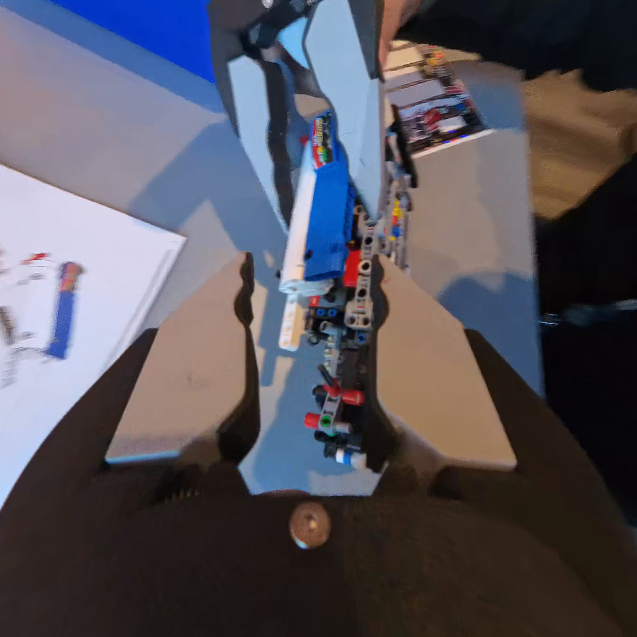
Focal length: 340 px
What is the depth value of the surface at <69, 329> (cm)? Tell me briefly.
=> Looks like 23.4 cm.
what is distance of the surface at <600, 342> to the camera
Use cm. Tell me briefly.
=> Roughly 31.9 cm.
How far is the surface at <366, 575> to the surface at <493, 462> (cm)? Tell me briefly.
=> 3.1 cm
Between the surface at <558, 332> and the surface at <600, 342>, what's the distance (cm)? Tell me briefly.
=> ~4.5 cm
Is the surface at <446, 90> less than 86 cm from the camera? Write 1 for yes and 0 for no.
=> 1
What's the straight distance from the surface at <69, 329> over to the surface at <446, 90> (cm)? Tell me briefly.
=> Estimated: 43.9 cm.
